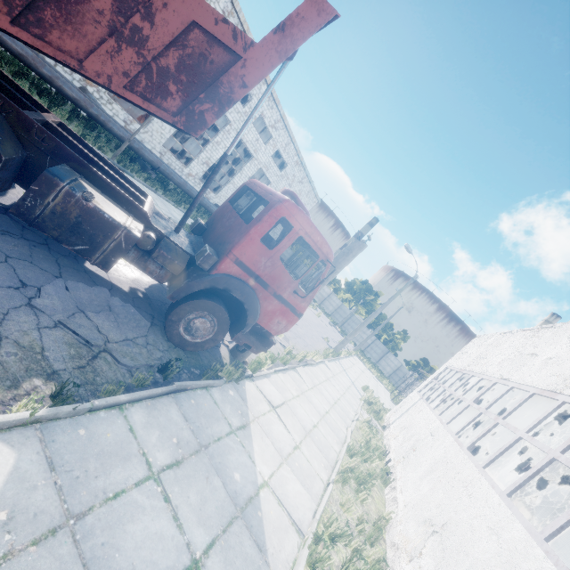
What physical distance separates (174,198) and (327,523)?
17.3 metres

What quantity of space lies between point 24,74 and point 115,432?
585 inches

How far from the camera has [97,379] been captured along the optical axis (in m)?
3.83

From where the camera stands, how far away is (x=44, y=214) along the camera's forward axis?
3918 millimetres

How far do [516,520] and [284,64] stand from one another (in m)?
8.67

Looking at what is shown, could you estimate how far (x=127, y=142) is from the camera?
1333 cm

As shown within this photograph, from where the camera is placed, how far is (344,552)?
16.9 feet

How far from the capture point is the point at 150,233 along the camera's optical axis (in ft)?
16.8

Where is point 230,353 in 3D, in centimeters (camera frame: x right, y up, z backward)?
(-147, -183, -766)

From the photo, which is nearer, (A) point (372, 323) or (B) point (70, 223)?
(B) point (70, 223)

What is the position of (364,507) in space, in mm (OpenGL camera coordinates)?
(1983, -5528, -7090)

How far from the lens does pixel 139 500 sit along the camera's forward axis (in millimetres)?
3094

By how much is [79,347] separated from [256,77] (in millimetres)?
4563

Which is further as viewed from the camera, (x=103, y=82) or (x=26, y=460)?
(x=103, y=82)

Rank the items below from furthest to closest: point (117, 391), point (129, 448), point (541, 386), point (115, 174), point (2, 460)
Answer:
1. point (541, 386)
2. point (115, 174)
3. point (117, 391)
4. point (129, 448)
5. point (2, 460)

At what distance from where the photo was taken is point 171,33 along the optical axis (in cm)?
356

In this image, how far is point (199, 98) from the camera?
3.94m

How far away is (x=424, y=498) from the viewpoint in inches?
273

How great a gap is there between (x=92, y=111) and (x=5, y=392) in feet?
48.9

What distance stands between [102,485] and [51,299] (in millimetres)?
2746

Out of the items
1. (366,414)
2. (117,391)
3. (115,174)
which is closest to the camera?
(117,391)

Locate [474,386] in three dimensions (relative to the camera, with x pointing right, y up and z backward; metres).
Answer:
(7.40, -3.99, -11.14)

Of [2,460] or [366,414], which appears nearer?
[2,460]
